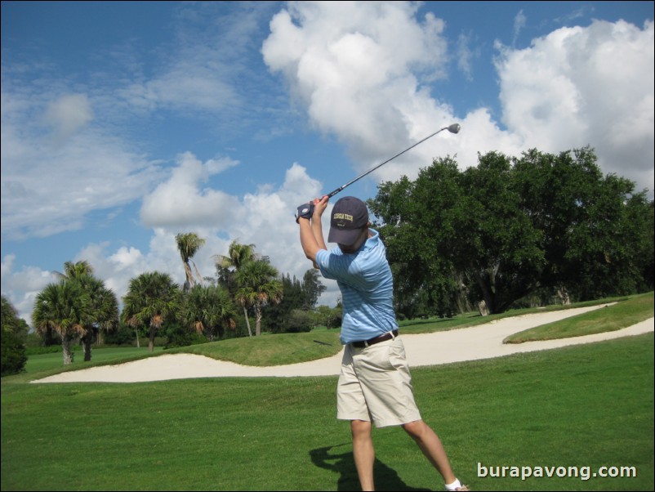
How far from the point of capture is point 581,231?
26.7 metres

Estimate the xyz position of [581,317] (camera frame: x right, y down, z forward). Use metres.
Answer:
(4.78, 1.34, 11.39)

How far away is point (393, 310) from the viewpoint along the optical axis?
4742 mm

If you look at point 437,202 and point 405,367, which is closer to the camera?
point 405,367

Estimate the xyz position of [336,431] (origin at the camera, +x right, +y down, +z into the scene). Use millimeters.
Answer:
(102, 2190, 7184)

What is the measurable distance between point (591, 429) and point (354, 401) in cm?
193

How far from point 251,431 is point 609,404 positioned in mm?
4173

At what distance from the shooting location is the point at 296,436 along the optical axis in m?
6.87

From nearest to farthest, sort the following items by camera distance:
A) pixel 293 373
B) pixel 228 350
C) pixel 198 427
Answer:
pixel 198 427
pixel 293 373
pixel 228 350

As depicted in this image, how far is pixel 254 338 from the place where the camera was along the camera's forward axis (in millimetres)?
24984

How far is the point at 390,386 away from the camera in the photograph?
4.46 meters

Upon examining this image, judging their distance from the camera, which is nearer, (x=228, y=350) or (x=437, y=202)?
(x=228, y=350)

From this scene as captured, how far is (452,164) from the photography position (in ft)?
144

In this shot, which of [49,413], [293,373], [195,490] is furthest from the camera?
[293,373]

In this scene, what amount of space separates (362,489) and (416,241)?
3373 centimetres

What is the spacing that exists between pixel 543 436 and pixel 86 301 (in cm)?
405

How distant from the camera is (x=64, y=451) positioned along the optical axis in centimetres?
455

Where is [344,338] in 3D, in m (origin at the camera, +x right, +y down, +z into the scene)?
(0.13, 0.70, 4.61)

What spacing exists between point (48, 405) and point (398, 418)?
3.23 m

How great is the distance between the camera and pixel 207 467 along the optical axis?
16.7 feet

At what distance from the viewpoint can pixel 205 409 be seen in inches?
389

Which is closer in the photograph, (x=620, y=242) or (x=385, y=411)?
(x=385, y=411)

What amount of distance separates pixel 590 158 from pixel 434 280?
11.8m
